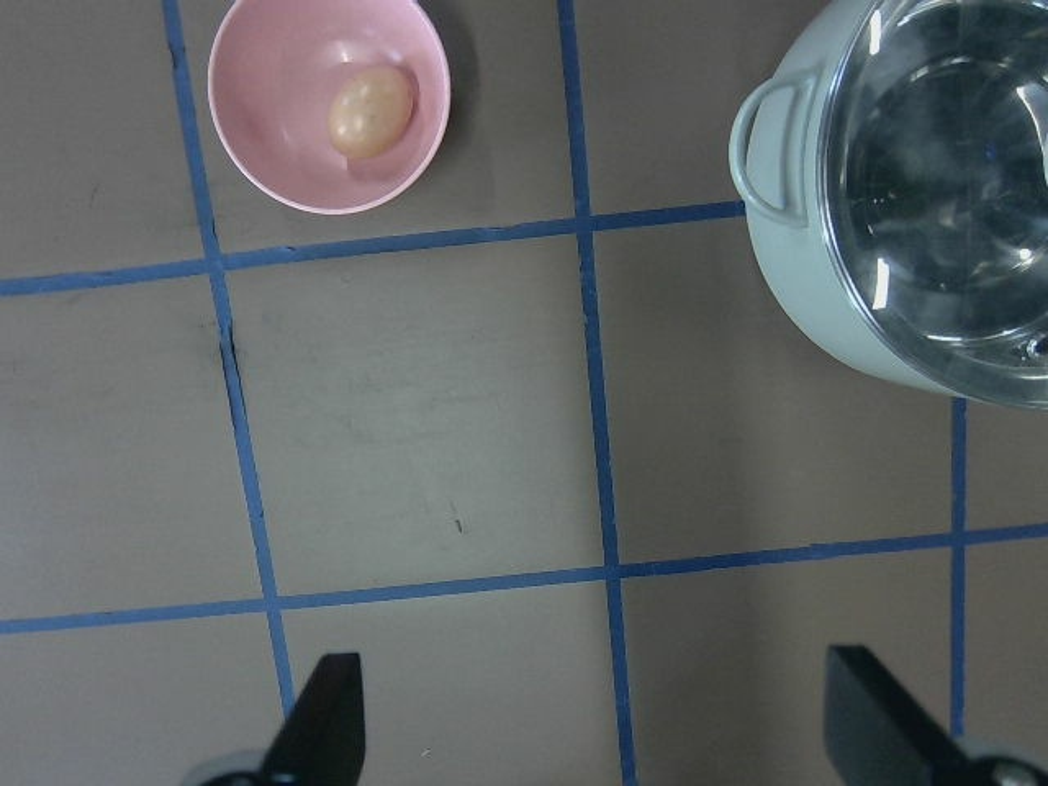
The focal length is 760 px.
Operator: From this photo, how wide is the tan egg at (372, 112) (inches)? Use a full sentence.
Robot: For the tan egg at (372, 112), the width is 1.7 inches.
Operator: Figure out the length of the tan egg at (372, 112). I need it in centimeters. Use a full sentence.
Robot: The estimate for the length of the tan egg at (372, 112) is 6.0 centimeters.
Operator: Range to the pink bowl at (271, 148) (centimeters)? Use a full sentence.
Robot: The z-distance from the camera to the pink bowl at (271, 148) is 44.8 centimeters.
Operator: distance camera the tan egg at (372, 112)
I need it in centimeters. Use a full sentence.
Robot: The range from the camera to the tan egg at (372, 112) is 43.4 centimeters.
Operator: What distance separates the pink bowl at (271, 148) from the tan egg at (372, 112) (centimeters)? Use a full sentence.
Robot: distance from the pink bowl at (271, 148) to the tan egg at (372, 112) is roughly 6.7 centimeters
